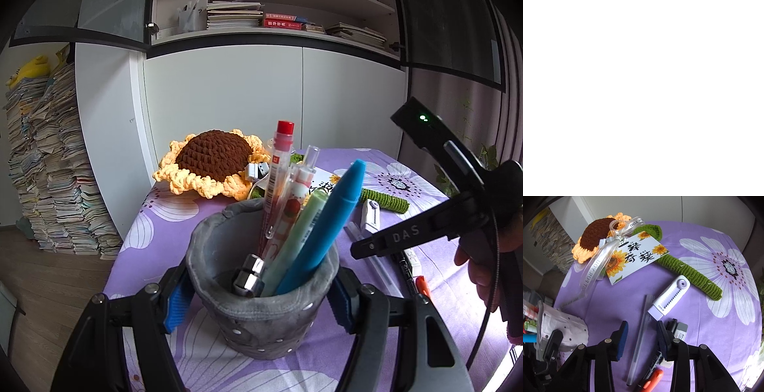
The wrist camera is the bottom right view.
| camera proximity the crochet sunflower at 594,238 vs the black marker at 653,361 | black marker |
| the pen holder at 568,332 to the eraser at 681,330 dist (cm) | 15.7 |
| less depth (the point at 611,344 vs the pen holder at 568,332) | point at 611,344 |
| proximity winner the green stem at 688,271 vs the point at 579,280 | green stem at 688,271 |
| depth at the eraser at 681,330 (cm) | 10.6 |
| depth at the point at 681,330 (cm) | 10.6 |
